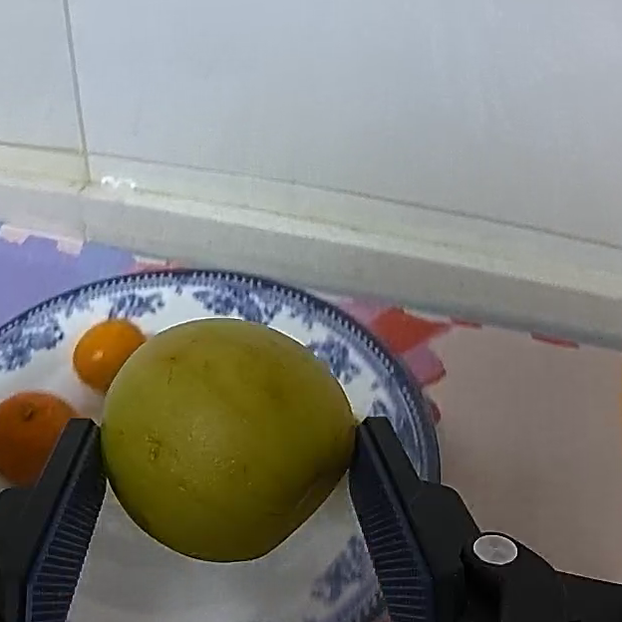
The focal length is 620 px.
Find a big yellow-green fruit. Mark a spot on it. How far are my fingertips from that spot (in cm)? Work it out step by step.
Where the fingertips would meet: at (232, 434), depth: about 12.9 cm
Big yellow-green fruit: at (226, 432), depth: about 10.0 cm
Ahead = object depth - fingertip depth = 10.0 - 12.9 = -2.9 cm
Right of the fingertips: about -0.1 cm
Down from the fingertips: about -0.9 cm
Distance = sqrt(ahead^2 + right^2 + down^2) = sqrt((-2.9)^2 + (-0.1)^2 + (-0.9)^2) = 3.0 cm
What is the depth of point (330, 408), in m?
0.11
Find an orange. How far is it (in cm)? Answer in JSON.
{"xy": [27, 423], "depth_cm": 21.9}
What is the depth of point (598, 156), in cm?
23.9
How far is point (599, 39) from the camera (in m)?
0.21
